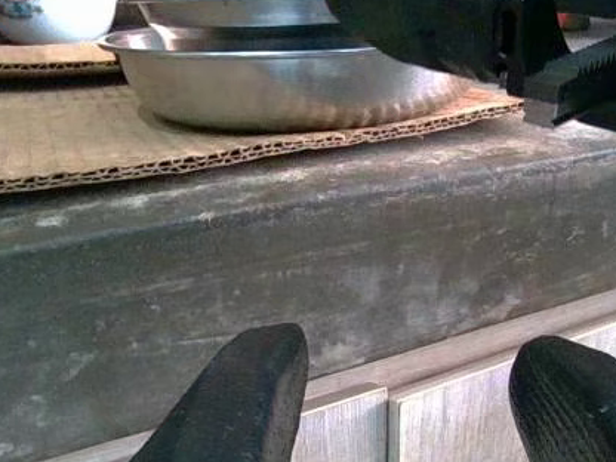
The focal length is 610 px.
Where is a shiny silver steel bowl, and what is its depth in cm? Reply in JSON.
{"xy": [323, 89], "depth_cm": 22.2}
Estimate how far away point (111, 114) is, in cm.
27.6
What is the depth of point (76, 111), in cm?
28.3
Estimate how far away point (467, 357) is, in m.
0.265
